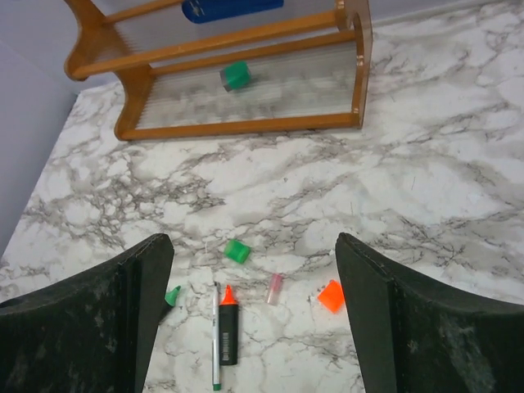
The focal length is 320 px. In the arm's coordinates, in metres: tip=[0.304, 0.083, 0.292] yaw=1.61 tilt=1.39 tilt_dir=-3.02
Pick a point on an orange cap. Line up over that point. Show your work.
Orange cap: at (332, 296)
Where the gripper would land: (353, 320)
Error right in the image ≈ -0.021 m
Error up in the image ≈ 0.027 m
Image right, in the arm's axes = (cos(yaw), sin(yaw)) = (cos(1.61), sin(1.61)) = (-0.039, 0.999)
Image up, in the arm's axes = (-sin(yaw), cos(yaw)) = (-0.999, -0.039)
Move = error right × image right + error up × image up = -0.021 × (-0.039, 0.999) + 0.027 × (-0.999, -0.039) = (-0.026, -0.022) m
Goal = tip + move = (0.304, 0.083) + (-0.026, -0.022) = (0.278, 0.061) m
Length of the move = √((-0.026)² + (-0.022)²) = 0.034 m
Already lined up (within 0.02 m)? 0.034 ≥ 0.02, so no
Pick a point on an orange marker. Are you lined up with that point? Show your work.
Orange marker: at (228, 310)
Where the gripper would land: (353, 320)
Error right in the image ≈ -0.158 m
Error up in the image ≈ 0.019 m
Image right, in the arm's axes = (cos(yaw), sin(yaw)) = (cos(1.61), sin(1.61)) = (-0.039, 0.999)
Image up, in the arm's axes = (-sin(yaw), cos(yaw)) = (-0.999, -0.039)
Move = error right × image right + error up × image up = -0.158 × (-0.039, 0.999) + 0.019 × (-0.999, -0.039) = (-0.013, -0.159) m
Goal = tip + move = (0.304, 0.083) + (-0.013, -0.159) = (0.291, -0.076) m
Length of the move = √((-0.013)² + (-0.159)²) = 0.160 m
Lined up (within 0.02 m)? 0.160 ≥ 0.02, so no
